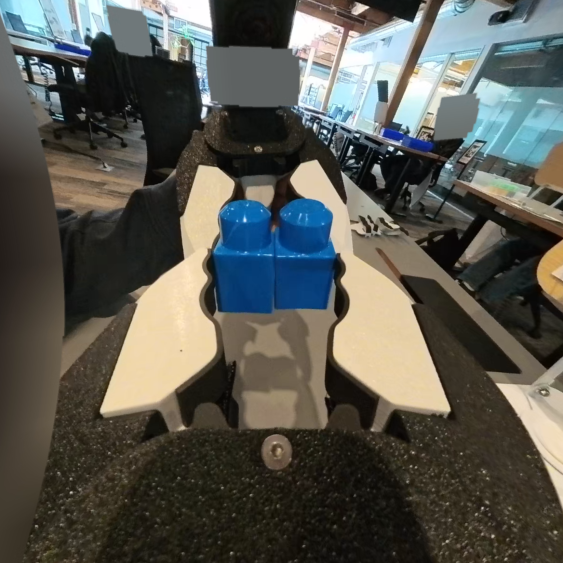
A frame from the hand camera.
Query: Of pixel <465, 13> and pixel <509, 120>, which has the smaller depth? Tell me briefly.
Result: Pretty sure it's pixel <509, 120>.
Query: Using depth, how far is pixel <221, 147> from pixel <153, 144>, in metres? Tell me briefly.
Result: Roughly 1.14 m.
Query: Along the viewing direction, how far away is pixel <139, 346>, in metres? Tell me briefly.
Result: Somewhere near 0.07 m.
Query: Please tell me whether pixel <526, 133> or pixel <221, 147> is farther from the camera. Tell me briefly.
Result: Pixel <526, 133> is the farther one.
Query: What's the distance to pixel <153, 144> from the camera position, in metres? Tell me briefly.
Result: Depth: 1.07 m.
Query: What's the distance to pixel <553, 84> from the camera position, in metres? Tell me briefly.
Result: 3.51 m.
